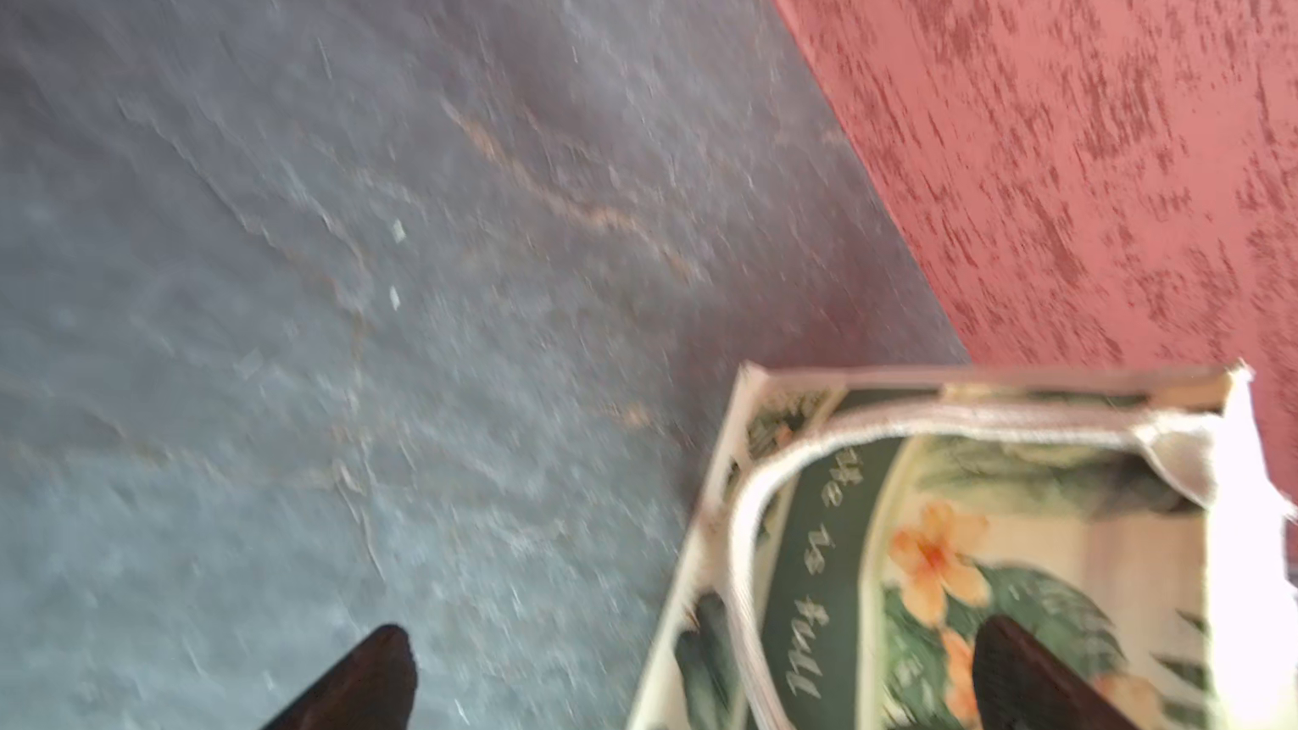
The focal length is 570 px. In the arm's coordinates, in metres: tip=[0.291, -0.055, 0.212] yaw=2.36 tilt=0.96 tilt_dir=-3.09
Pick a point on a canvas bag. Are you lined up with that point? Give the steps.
Canvas bag: pixel (917, 500)
Where the gripper would land, going straight down: (360, 521)
Gap right in the picture ≈ 0.165 m
Gap up in the picture ≈ 0.009 m
Picture right, in the arm's axes = (cos(yaw), sin(yaw)) = (cos(2.36), sin(2.36)) = (-0.710, 0.704)
Picture up, in the arm's axes = (-sin(yaw), cos(yaw)) = (-0.704, -0.710)
Move = gap right × picture right + gap up × picture up = 0.165 × (-0.710, 0.704) + 0.009 × (-0.704, -0.710) = (-0.123, 0.110) m
Target = tip + move = (0.291, -0.055) + (-0.123, 0.110) = (0.168, 0.055) m
Length of the move = √((-0.123)² + 0.110²) = 0.165 m
Lined up (within 0.02 m)? 0.165 ≥ 0.02, so no
